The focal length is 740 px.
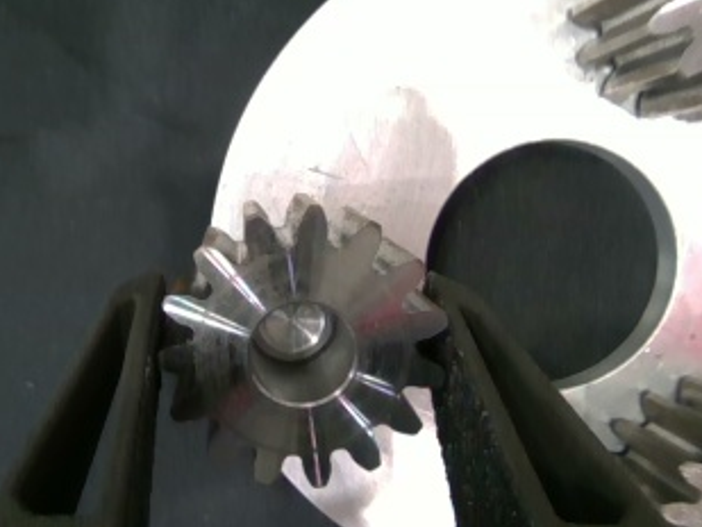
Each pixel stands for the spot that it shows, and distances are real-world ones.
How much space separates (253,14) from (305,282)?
6.8 cm

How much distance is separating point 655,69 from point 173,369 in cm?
9.8

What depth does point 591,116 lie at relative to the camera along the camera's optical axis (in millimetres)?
156

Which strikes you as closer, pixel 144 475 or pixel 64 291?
pixel 144 475

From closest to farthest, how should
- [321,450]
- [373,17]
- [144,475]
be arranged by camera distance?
[144,475] < [321,450] < [373,17]

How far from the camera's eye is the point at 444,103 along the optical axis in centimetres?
15.1

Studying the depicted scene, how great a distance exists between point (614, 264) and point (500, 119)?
4.0 centimetres

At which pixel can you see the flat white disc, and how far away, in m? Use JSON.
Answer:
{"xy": [344, 139], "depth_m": 0.149}

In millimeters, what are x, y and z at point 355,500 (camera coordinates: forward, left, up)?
(158, -1, -51)

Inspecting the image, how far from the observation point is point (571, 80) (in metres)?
0.15

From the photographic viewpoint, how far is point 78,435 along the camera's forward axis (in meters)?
0.09

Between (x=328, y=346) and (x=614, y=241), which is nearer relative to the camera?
(x=328, y=346)

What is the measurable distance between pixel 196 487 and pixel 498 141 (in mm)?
96

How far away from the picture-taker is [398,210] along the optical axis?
0.15 m

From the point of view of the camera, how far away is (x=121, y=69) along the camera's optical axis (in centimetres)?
14.8

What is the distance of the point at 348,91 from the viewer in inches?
5.84

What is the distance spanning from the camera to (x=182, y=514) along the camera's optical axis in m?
0.16

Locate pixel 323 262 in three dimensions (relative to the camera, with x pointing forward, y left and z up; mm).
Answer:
(111, 4, 0)
